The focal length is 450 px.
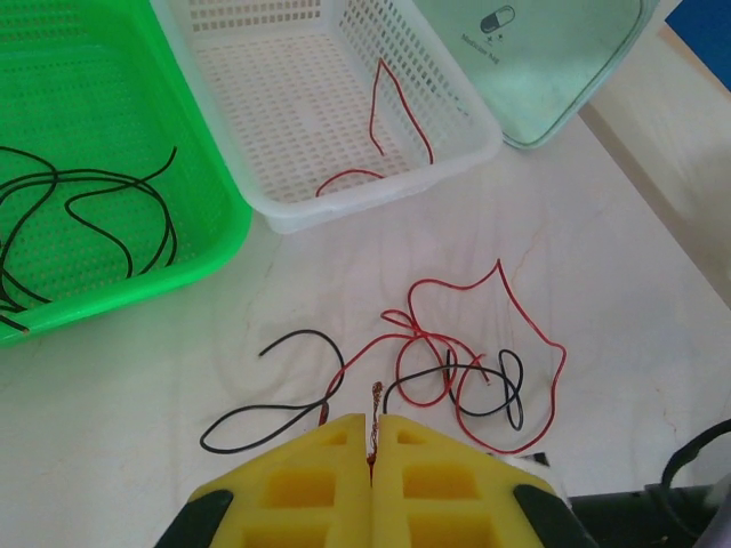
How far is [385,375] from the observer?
0.417 metres

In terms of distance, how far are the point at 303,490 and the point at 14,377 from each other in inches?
14.90

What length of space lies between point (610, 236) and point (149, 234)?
0.532 metres

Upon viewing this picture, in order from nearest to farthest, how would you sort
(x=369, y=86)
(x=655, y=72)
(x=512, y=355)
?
1. (x=512, y=355)
2. (x=369, y=86)
3. (x=655, y=72)

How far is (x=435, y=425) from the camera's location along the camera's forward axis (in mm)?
409

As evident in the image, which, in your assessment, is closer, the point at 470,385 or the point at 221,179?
the point at 221,179

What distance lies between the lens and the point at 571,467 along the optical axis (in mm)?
423

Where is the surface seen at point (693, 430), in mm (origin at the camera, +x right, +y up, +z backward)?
(350, -168, -475)

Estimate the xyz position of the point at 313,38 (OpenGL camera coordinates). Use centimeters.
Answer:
(-6.8, 30.3, -57.4)

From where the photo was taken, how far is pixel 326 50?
570mm

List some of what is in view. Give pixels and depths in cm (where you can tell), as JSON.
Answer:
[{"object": "white basket", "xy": [343, 206], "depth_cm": 36.3}, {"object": "green basket", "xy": [137, 258], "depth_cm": 40.0}, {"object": "thin red wire", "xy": [375, 400]}, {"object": "mint green bag", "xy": [537, 69], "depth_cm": 49.6}]

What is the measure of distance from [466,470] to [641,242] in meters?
0.614

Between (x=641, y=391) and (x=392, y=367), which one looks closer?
(x=392, y=367)

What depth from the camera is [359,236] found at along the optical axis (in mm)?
473

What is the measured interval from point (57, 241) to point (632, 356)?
588 mm

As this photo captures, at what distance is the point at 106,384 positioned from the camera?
0.357 m

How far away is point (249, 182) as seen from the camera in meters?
0.350

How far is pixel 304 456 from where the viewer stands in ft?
0.241
